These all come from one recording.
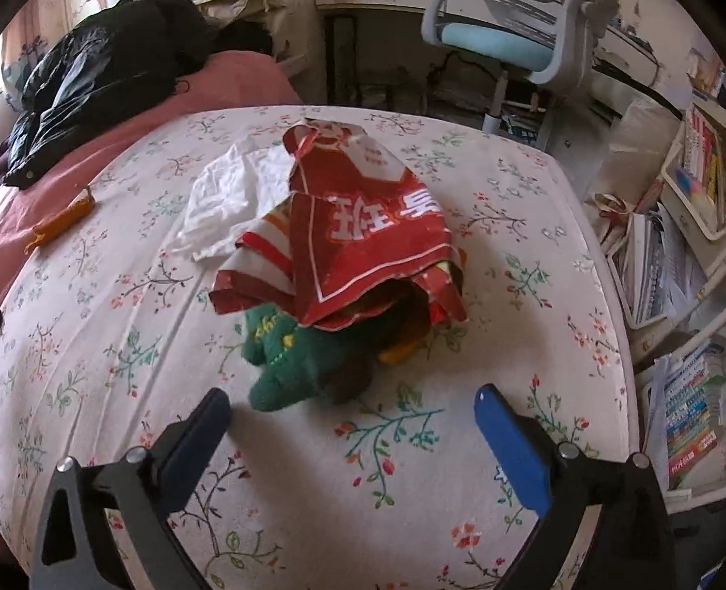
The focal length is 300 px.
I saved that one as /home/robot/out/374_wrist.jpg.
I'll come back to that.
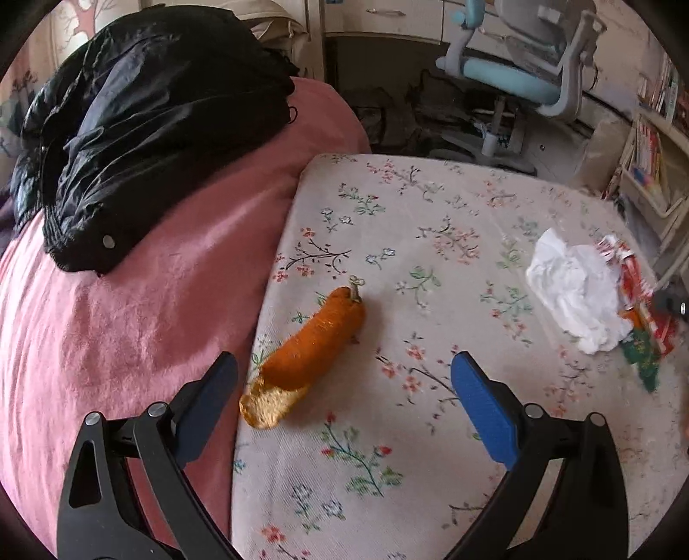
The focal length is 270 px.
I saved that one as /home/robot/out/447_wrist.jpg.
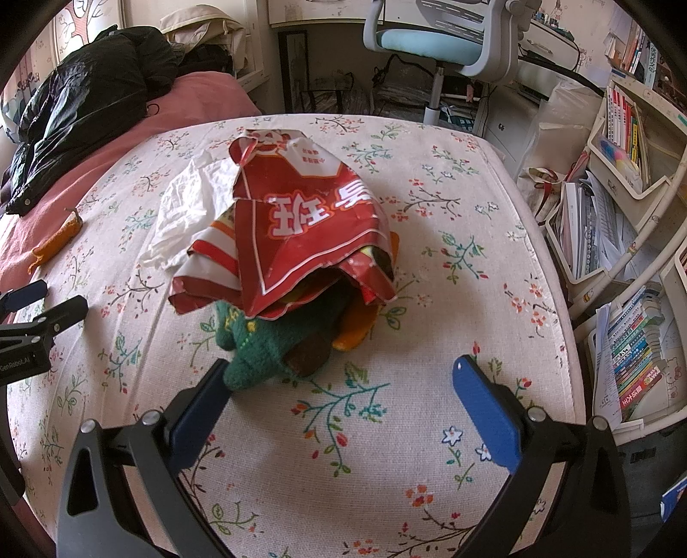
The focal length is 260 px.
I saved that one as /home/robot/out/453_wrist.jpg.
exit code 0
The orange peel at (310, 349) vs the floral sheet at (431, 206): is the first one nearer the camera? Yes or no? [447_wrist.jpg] Yes.
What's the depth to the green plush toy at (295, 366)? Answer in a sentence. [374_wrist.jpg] The scene depth at the green plush toy at (295, 366) is 0.095 meters.
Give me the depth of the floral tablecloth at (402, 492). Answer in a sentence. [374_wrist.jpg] The image puts the floral tablecloth at (402, 492) at a depth of 0.089 meters.
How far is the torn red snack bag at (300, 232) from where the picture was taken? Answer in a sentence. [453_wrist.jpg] The torn red snack bag at (300, 232) sits 0.117 meters from the camera.
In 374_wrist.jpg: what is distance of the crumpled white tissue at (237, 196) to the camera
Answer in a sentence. From the lens, the crumpled white tissue at (237, 196) is about 0.169 meters away.
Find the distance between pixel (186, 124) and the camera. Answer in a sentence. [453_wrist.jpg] The z-distance from the camera to pixel (186, 124) is 0.346 meters.
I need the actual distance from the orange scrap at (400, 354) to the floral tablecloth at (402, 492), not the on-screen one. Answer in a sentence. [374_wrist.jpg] Between the orange scrap at (400, 354) and the floral tablecloth at (402, 492), the distance is 0.052 meters.
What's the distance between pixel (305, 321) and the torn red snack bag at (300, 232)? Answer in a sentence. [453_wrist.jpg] Pixel (305, 321) and the torn red snack bag at (300, 232) are 0.042 meters apart.
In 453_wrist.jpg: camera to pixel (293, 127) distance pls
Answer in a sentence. The scene depth at pixel (293, 127) is 0.243 meters.
